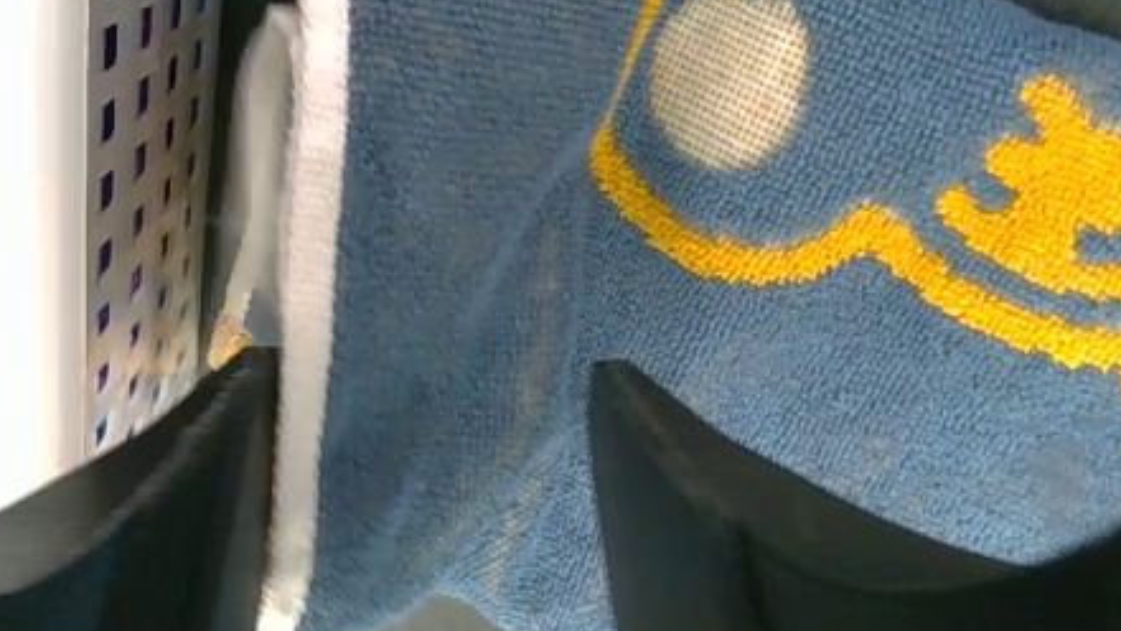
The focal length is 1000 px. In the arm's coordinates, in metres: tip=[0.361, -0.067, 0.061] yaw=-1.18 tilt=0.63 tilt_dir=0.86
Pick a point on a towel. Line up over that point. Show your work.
Towel: pixel (931, 237)
Spot straight below the gripper: (467, 338)
Offset right in the picture ≈ 0.069 m
Offset up in the picture ≈ 0.019 m
Picture right, in the arm's axes = (cos(yaw), sin(yaw)) = (cos(-1.18), sin(-1.18)) = (0.381, -0.925)
Picture up, in the arm's axes = (-sin(yaw), cos(yaw)) = (0.925, 0.381)
Move = offset right × picture right + offset up × picture up = 0.069 × (0.381, -0.925) + 0.019 × (0.925, 0.381) = (0.044, -0.057) m
Goal = tip + move = (0.361, -0.067) + (0.044, -0.057) = (0.405, -0.124) m
Length of the move = √(0.044² + (-0.057)²) = 0.072 m
Lined up already (within 0.02 m)? 0.072 ≥ 0.02, so no
